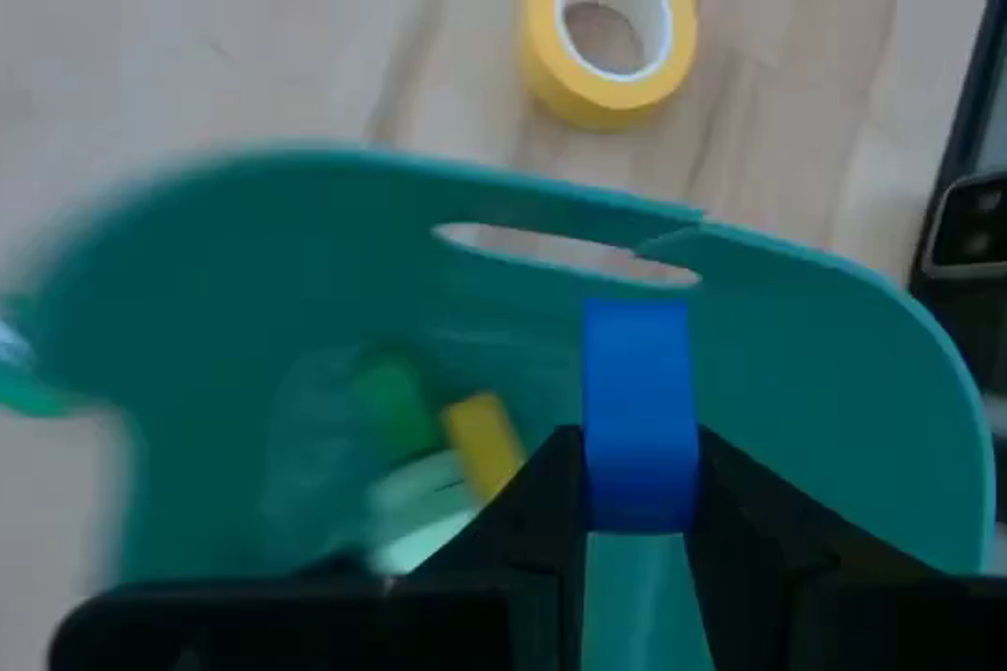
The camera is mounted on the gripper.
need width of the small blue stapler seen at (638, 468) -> 1.7 cm
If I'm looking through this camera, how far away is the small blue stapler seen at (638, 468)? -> 9.0 cm
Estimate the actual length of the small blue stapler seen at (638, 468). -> 3.8 cm
